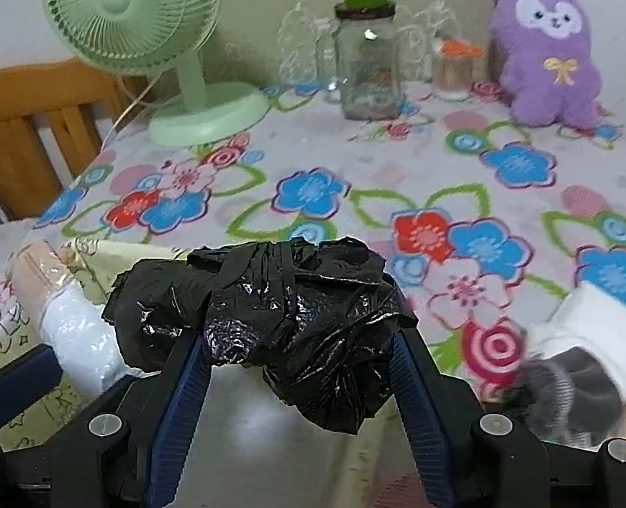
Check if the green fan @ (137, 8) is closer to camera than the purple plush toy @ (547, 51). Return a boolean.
True
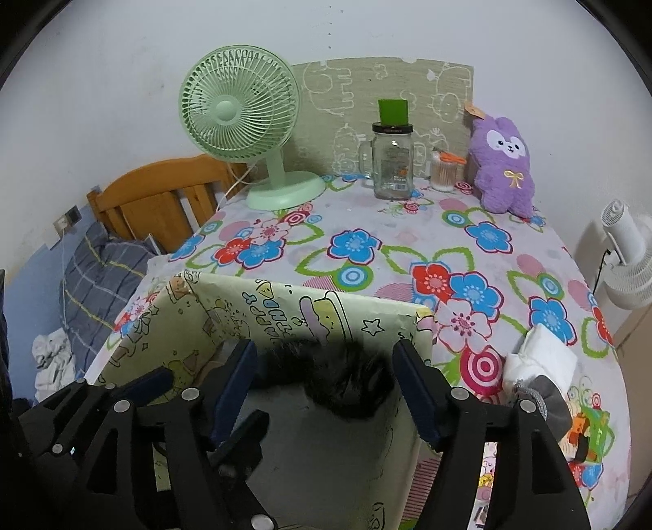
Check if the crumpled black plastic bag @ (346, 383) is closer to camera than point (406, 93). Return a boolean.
True
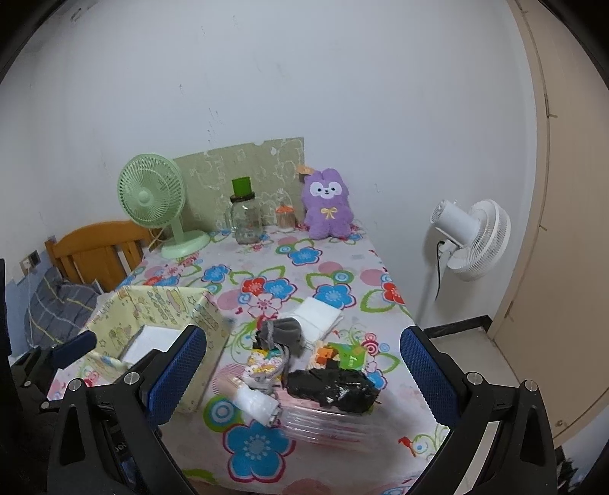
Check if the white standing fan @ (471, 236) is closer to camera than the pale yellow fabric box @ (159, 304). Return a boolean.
False
